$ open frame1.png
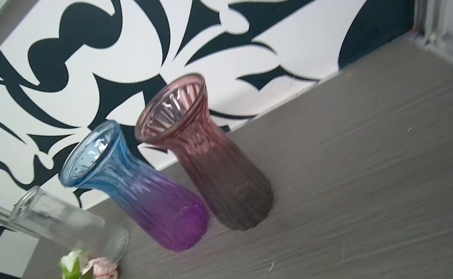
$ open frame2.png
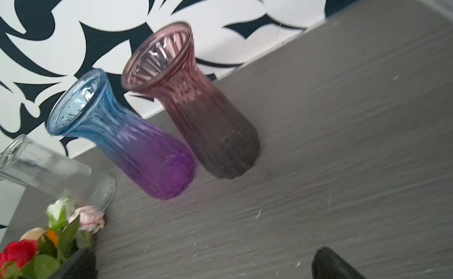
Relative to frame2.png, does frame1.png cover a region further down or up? Up
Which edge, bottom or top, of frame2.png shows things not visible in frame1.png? Bottom
